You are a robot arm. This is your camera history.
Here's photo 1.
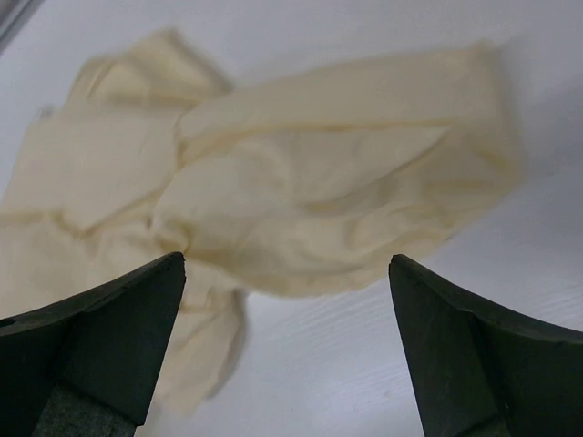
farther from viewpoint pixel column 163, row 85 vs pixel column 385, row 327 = pixel column 163, row 85
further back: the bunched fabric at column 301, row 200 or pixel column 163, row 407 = pixel column 163, row 407
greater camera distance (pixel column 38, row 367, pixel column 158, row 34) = pixel column 158, row 34
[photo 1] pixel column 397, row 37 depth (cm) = 30.3
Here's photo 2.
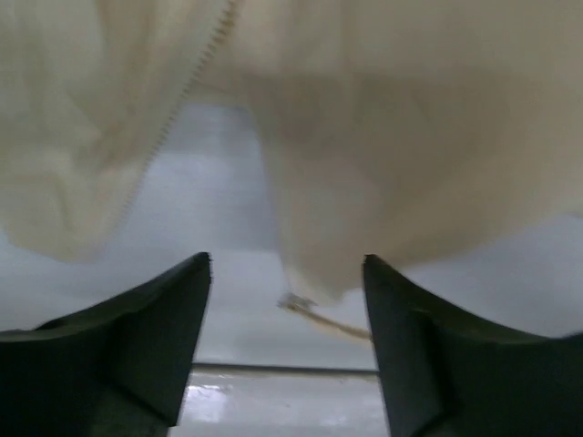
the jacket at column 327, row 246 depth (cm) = 20.1
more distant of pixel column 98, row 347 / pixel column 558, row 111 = pixel column 558, row 111
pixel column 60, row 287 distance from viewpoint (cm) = 22.4
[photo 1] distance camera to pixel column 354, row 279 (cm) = 32.9
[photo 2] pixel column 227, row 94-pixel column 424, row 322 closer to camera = pixel column 424, row 322
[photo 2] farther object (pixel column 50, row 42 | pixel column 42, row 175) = pixel column 42, row 175
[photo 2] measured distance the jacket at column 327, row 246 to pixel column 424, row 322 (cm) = 12.2
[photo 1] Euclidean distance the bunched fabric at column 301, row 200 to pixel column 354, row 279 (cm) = 8.9
